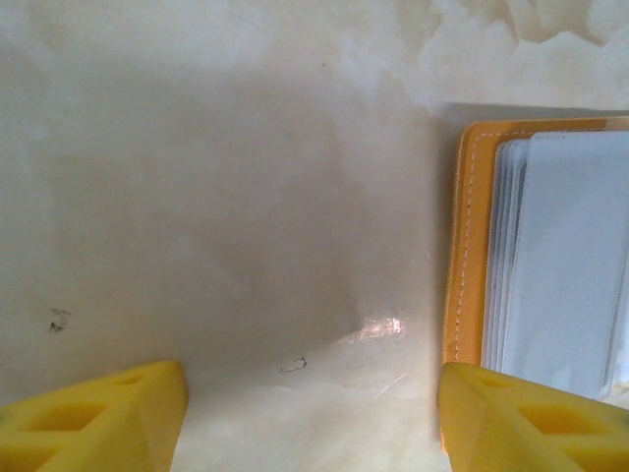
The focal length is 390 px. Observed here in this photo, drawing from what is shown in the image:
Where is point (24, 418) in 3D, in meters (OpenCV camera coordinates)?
(-0.047, 0.030, 0.064)

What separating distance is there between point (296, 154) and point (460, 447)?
2.92 inches

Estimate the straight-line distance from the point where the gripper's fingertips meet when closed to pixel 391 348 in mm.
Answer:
32

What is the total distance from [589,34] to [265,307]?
0.413 ft

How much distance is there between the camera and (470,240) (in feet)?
0.35

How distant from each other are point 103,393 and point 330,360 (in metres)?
0.06

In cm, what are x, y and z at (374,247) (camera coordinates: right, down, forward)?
(1.8, 0.2, 10.5)

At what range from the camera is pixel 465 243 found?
0.11 meters

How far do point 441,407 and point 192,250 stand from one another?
6.9cm

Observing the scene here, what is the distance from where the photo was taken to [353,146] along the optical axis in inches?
3.84

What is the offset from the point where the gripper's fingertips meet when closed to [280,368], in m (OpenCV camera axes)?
(-0.008, 0.000, 0.009)

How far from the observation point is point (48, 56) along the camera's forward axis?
0.07 meters

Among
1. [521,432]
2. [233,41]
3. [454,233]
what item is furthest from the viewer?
[454,233]

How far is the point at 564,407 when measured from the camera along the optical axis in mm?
69

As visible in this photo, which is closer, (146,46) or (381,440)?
(146,46)

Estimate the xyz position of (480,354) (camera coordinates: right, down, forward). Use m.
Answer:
(0.052, 0.035, 0.116)

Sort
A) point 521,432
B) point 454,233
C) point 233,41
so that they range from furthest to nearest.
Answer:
1. point 454,233
2. point 233,41
3. point 521,432

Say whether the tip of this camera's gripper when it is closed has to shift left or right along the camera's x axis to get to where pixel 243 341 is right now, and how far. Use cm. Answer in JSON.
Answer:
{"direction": "left", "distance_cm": 1.7}

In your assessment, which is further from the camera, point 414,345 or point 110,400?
point 414,345

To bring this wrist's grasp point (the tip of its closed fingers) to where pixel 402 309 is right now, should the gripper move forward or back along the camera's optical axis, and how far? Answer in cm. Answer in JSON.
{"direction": "forward", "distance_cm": 1.9}

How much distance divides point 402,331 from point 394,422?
0.100 feet

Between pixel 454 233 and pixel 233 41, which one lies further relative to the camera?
pixel 454 233

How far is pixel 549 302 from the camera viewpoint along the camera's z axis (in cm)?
11.7

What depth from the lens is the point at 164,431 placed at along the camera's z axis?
0.08 metres

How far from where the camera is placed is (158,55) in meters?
0.08

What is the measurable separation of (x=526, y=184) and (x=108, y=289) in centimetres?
10.7

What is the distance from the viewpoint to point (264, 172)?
9.1 cm
